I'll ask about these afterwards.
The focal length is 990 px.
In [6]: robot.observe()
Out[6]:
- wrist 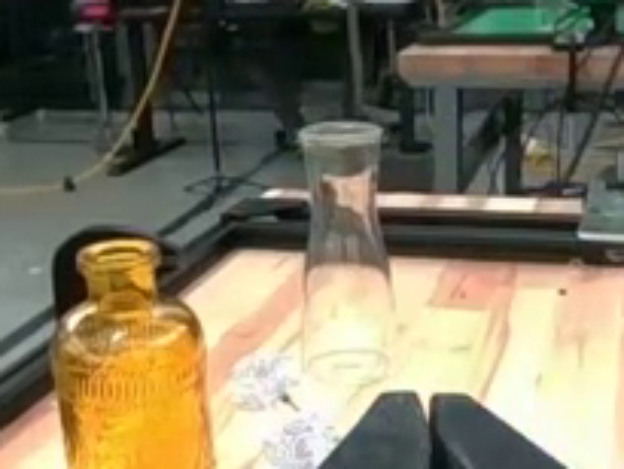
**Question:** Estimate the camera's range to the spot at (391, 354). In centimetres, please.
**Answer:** Roughly 59.2 centimeters.

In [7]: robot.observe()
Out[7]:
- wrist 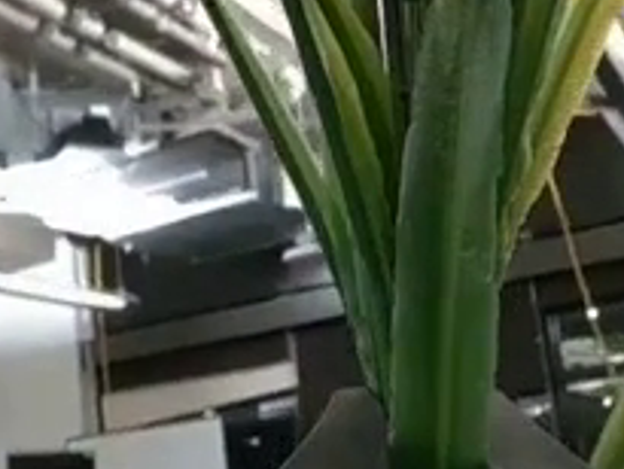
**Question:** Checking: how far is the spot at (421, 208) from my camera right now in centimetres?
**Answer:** Roughly 9.7 centimeters.

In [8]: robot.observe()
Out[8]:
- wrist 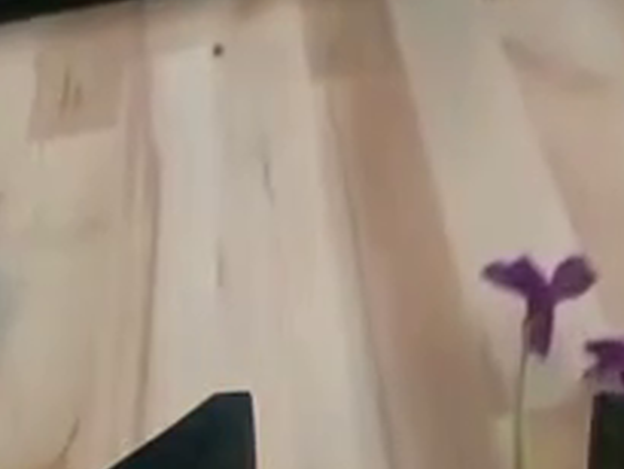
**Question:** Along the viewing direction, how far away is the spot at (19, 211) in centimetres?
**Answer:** Roughly 41.7 centimeters.

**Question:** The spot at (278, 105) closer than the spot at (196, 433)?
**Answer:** No.

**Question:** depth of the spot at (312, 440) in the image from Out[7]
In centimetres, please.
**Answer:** Roughly 9.1 centimeters.

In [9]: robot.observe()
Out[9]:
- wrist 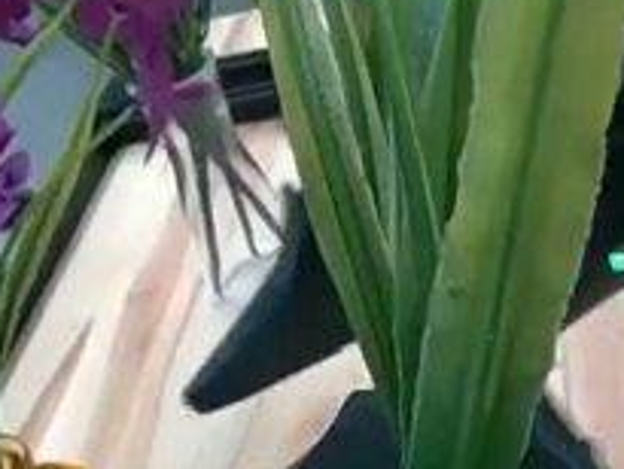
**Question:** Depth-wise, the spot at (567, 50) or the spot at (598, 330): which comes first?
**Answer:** The spot at (567, 50).

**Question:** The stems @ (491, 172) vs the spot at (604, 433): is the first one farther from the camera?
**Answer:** No.

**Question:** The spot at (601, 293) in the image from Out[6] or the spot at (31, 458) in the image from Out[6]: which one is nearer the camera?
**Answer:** The spot at (31, 458) in the image from Out[6].

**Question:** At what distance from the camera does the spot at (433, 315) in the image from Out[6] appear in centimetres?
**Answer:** Roughly 66.0 centimeters.

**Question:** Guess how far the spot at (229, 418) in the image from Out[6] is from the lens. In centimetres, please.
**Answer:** Roughly 53.2 centimeters.

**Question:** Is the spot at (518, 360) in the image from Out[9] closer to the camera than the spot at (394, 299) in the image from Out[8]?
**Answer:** Yes.

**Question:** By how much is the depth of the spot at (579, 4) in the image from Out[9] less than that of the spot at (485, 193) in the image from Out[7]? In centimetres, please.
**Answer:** 2.4 centimeters.

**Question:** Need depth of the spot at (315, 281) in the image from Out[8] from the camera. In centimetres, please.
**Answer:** Roughly 36.2 centimeters.

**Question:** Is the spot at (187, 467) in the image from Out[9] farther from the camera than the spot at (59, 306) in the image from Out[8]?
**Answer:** Yes.

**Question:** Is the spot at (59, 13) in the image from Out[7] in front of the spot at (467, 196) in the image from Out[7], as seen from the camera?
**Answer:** No.

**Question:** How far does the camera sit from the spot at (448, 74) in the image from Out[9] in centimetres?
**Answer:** Roughly 9.4 centimeters.

